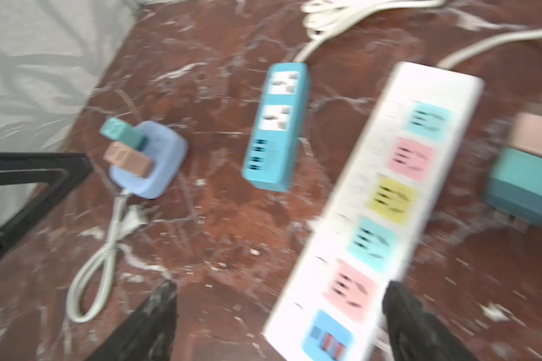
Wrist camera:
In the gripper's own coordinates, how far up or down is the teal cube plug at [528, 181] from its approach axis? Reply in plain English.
The up/down move of the end effector in its own frame that lines it up with the teal cube plug at [528, 181] is 3.8 centimetres down.
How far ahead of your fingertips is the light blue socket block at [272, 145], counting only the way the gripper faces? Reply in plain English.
The light blue socket block at [272, 145] lies ahead of the gripper tips, along the gripper axis, by 22.0 centimetres.
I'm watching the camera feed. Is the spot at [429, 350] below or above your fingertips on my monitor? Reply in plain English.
The spot at [429, 350] appears below the fingertips in the picture.
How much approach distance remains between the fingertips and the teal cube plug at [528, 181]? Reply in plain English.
The forward distance from the fingertips along the gripper's axis to the teal cube plug at [528, 181] is 11.7 centimetres.
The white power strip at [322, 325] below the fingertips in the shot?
Yes.
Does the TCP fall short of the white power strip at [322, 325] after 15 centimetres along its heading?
no
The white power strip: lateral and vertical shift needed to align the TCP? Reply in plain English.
Centering the claw on the white power strip means moving it 4.1 centimetres right and 14.4 centimetres down.
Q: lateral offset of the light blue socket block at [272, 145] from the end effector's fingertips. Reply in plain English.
To line the gripper up with the light blue socket block at [272, 145], it needs to move 0.2 centimetres left.
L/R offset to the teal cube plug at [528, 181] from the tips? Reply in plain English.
For the fingers to line up with the teal cube plug at [528, 181], the hand should shift 21.0 centimetres right.
